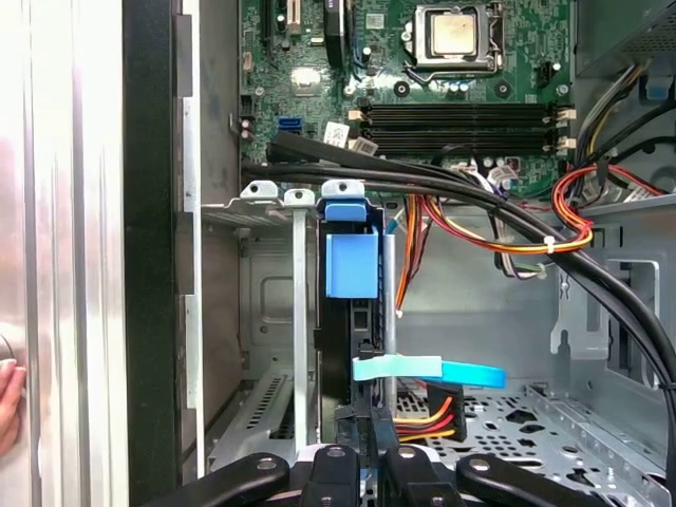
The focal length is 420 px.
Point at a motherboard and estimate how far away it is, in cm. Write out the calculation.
Location: (407, 79)
Edge pixels: (241, 98), (569, 98)
Size in pixels = 569 - 241 = 328 px
True size: about 24.2 cm
Distance = focal length * true size / size in pixels = 420 * 24.2 / 328 = 31.0 cm
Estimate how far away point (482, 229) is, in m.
0.324
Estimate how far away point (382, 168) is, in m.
0.241
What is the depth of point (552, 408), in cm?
27.2
